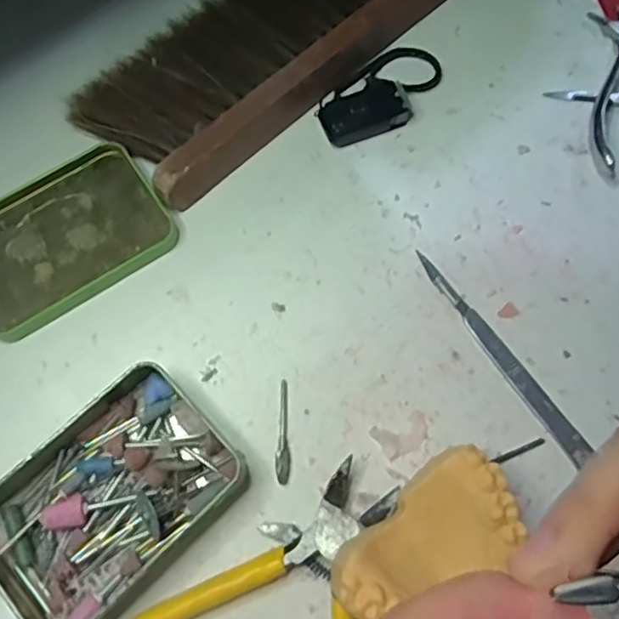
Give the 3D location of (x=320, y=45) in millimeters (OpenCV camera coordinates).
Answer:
(6, -139, 318)

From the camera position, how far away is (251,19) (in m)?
0.34

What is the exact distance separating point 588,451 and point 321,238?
6.10 inches

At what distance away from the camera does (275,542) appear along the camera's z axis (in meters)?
0.26

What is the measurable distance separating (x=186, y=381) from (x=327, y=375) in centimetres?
6.4

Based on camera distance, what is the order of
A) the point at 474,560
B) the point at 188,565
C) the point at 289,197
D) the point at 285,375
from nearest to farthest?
the point at 474,560, the point at 188,565, the point at 285,375, the point at 289,197

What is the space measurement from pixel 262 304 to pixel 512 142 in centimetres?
16.2

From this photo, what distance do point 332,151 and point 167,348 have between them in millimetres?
133

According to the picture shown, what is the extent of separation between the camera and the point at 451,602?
0.16m

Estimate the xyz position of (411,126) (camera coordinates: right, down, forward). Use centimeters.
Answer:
(5.5, -10.0, 33.2)

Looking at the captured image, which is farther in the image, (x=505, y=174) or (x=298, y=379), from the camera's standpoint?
(x=505, y=174)

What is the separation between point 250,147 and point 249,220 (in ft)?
0.12

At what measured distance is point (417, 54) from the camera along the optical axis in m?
0.35

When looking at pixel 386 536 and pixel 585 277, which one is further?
pixel 585 277

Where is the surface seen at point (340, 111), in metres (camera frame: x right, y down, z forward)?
(0.016, -0.105, 0.322)

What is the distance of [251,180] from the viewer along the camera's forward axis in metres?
0.32

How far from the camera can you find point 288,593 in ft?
0.85

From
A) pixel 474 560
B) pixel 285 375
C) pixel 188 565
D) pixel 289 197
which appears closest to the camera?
pixel 474 560

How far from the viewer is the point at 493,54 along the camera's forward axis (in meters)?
0.35

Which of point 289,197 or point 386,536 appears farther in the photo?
point 289,197

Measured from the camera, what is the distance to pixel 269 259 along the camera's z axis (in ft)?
1.01

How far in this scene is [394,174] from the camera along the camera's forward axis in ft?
1.06

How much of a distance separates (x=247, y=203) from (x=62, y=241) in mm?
94
